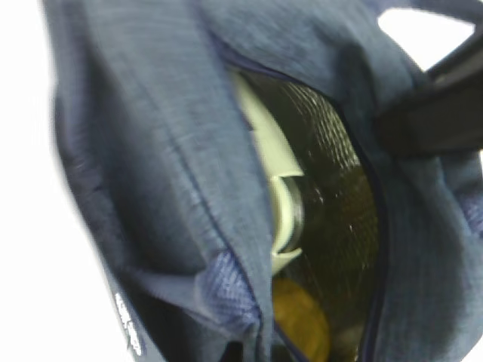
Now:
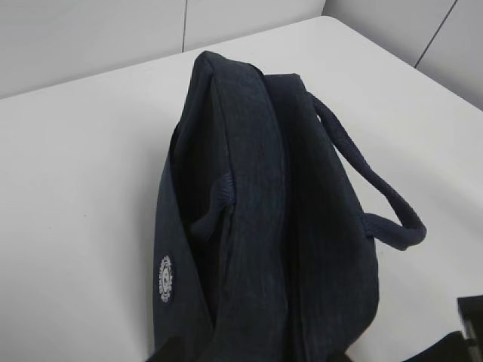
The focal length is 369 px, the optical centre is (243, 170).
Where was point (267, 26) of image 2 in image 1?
out of view
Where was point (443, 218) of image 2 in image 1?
out of view
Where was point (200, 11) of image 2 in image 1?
out of view
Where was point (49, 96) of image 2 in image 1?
out of view
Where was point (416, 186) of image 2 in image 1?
out of view
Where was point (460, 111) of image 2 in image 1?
out of view
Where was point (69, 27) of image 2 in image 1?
out of view
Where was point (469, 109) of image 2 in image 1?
out of view
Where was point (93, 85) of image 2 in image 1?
out of view
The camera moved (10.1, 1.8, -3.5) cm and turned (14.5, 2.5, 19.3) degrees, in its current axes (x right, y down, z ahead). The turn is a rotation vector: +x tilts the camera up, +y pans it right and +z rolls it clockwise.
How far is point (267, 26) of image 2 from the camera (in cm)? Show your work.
Match in image 1: out of view, so can't triangulate
Estimated depth ≈ 62.5 cm
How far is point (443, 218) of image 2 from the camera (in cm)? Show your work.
Match in image 1: out of view, so can't triangulate
Estimated depth ≈ 41.3 cm
